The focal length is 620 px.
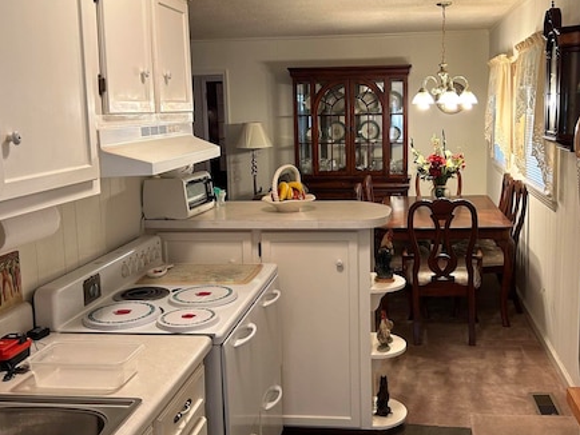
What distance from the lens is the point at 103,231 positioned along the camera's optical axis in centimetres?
253

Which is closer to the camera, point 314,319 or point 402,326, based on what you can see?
point 314,319

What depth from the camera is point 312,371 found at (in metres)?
2.91

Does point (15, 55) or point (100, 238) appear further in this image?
point (100, 238)

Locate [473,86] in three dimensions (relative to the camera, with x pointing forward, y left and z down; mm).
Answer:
(6383, -1960, -1405)

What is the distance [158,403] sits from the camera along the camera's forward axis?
5.04 feet

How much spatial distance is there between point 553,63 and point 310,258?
171 centimetres

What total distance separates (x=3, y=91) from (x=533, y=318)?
151 inches

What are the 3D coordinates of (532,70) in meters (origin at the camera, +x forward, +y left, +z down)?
(3.83, -1.57, -0.95)

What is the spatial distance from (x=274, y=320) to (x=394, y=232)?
1729 millimetres

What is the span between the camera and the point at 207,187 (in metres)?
3.07

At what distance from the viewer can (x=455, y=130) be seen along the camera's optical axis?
646 centimetres

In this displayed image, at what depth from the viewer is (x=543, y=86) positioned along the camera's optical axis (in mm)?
3441

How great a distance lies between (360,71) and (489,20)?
4.46 ft

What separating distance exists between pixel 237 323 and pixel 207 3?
3132 millimetres

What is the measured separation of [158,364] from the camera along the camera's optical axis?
1.74 metres

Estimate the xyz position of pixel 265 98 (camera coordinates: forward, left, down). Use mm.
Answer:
(6774, 267, -1319)

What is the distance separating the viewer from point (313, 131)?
6469 mm

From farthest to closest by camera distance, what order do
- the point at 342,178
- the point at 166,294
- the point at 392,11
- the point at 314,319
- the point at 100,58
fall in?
the point at 342,178 > the point at 392,11 > the point at 314,319 > the point at 166,294 > the point at 100,58

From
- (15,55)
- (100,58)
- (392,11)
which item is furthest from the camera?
(392,11)

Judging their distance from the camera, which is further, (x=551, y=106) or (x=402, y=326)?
(x=402, y=326)

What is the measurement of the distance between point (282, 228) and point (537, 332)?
90.6 inches

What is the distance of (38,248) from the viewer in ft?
6.89
